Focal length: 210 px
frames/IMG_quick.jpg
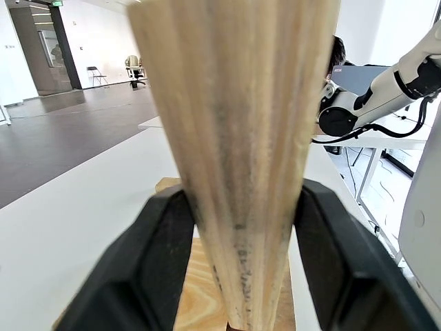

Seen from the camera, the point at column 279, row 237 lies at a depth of 81 millimetres.
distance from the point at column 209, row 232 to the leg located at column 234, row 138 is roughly 43 millimetres
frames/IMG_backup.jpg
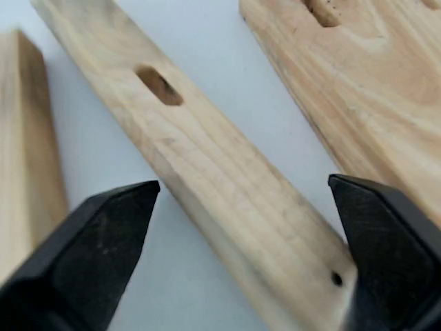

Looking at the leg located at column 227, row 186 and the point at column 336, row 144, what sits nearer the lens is the leg located at column 227, row 186.
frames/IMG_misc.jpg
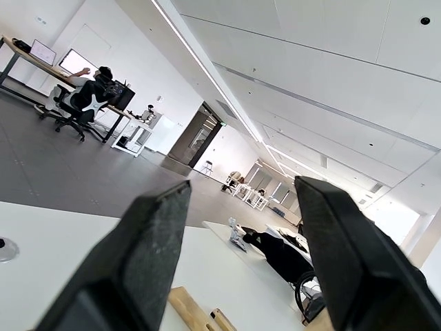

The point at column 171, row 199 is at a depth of 75 millimetres.
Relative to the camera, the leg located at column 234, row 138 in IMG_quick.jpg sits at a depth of 58 millimetres.
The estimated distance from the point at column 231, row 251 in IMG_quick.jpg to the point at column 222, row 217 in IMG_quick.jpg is 18 millimetres.
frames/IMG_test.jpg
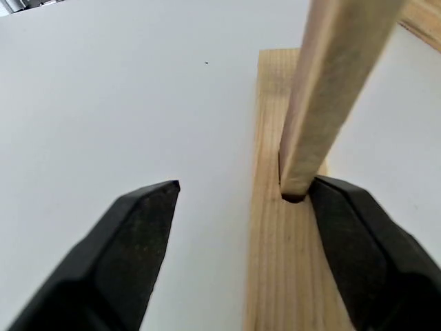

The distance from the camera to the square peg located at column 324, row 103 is 53 millimetres.
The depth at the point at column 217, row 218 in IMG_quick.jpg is 77 millimetres.
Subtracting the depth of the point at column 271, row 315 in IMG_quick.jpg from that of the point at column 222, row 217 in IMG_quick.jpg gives -41 millimetres.
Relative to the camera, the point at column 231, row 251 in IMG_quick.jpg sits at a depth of 84 millimetres.
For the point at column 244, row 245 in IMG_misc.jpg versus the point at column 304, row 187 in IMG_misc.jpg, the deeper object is the point at column 244, row 245 in IMG_misc.jpg.
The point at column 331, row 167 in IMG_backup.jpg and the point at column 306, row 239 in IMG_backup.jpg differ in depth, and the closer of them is the point at column 306, row 239 in IMG_backup.jpg.
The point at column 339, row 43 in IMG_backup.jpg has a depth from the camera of 121 millimetres.
